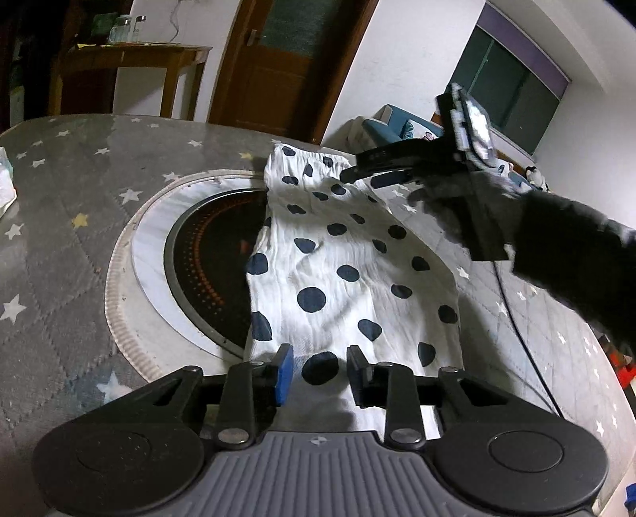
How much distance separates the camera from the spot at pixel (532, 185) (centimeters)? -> About 228.3 centimeters.
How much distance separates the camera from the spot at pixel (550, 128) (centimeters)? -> About 246.1 centimeters.
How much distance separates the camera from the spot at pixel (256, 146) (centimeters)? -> About 42.8 centimeters.
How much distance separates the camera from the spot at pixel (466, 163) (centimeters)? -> About 22.6 centimeters.
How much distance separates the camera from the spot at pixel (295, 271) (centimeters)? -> About 23.4 centimeters.
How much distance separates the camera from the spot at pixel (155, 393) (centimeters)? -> About 7.3 centimeters.
